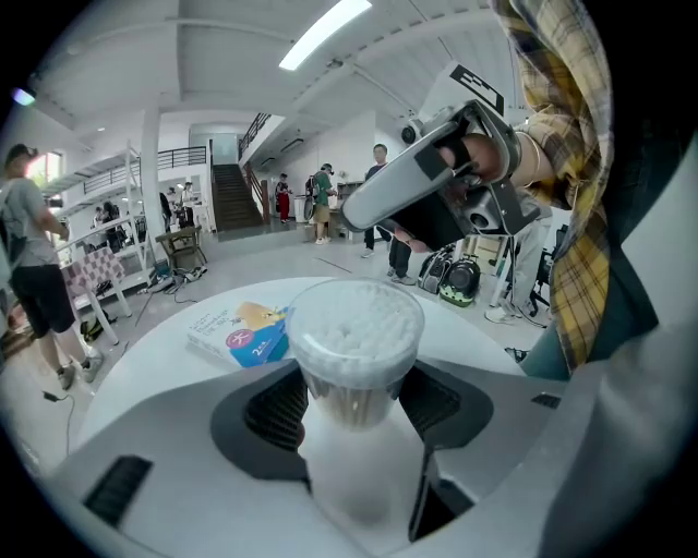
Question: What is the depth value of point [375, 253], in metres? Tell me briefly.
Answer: The range from the camera to point [375, 253] is 2.84 m.

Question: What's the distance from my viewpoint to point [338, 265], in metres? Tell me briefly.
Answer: Relative to the camera, point [338, 265] sits at a depth of 2.25 m.

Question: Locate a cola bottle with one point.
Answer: I'd need a view that shows the cola bottle, and this one doesn't.

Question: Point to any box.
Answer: [245, 331]

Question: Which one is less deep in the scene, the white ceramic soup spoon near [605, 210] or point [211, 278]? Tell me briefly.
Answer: I can't spot any white ceramic soup spoon.

